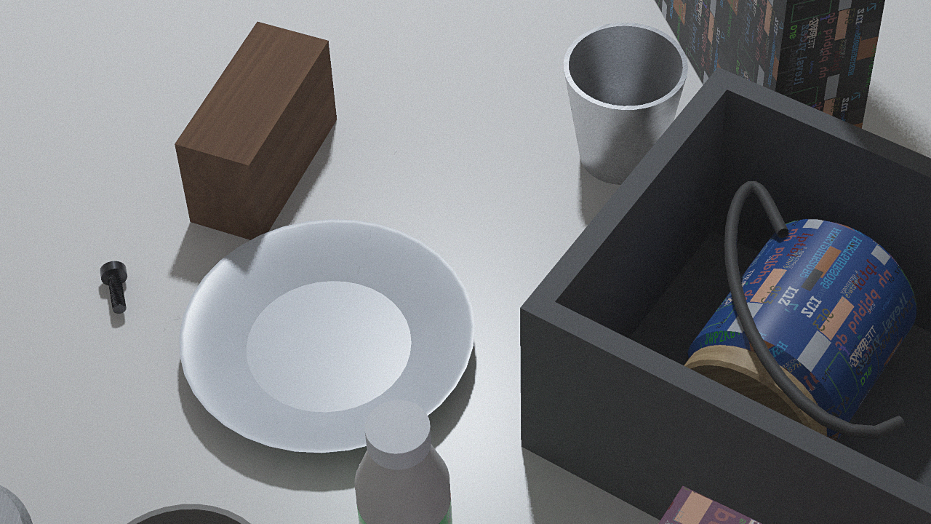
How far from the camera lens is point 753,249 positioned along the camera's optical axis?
1161 mm

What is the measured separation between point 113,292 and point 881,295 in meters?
0.431

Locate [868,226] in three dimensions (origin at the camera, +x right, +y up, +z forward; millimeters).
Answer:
(220, 19, 1090)

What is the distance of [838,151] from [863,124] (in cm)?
17.2

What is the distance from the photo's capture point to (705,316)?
3.710ft

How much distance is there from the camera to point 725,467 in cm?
97.8

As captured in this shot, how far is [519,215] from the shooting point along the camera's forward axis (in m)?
1.187

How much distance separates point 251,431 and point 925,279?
0.376 m

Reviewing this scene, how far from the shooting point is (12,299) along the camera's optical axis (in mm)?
1156

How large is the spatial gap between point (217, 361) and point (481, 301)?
15.5 centimetres

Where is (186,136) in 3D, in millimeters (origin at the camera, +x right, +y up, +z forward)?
(-159, 72, 1142)

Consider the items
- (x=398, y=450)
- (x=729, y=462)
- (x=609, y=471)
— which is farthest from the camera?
(x=609, y=471)

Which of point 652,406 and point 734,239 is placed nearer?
point 652,406

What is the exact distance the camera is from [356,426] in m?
1.077

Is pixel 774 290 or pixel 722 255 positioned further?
pixel 722 255

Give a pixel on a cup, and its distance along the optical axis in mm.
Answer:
(622,80), 1206 mm

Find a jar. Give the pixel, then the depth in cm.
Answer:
(812,322), 101.5 cm

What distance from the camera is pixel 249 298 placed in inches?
44.90

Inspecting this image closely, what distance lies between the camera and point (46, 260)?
1.174 meters
